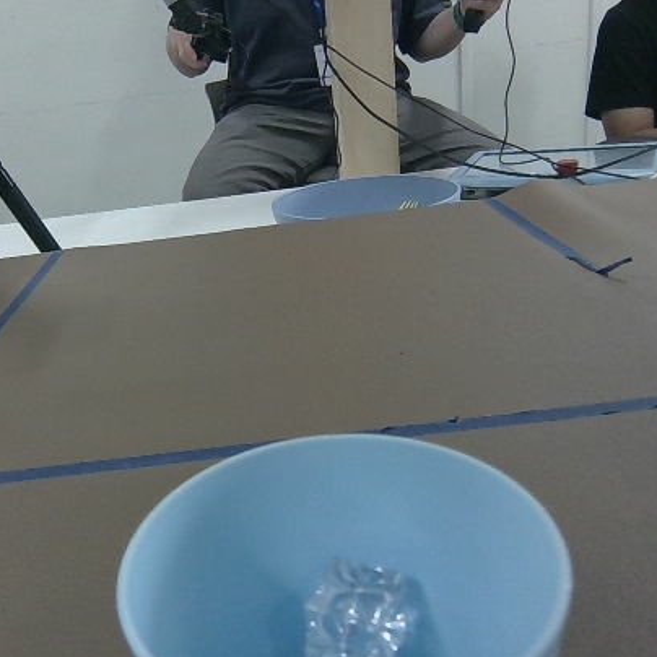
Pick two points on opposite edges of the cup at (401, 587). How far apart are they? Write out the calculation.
True size ≈ 7.7 cm
Endpoints: (117, 587), (571, 587)
Size in pixels = 571 - 117 = 454 px
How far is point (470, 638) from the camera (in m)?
0.16
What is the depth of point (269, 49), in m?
1.58
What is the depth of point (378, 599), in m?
0.17
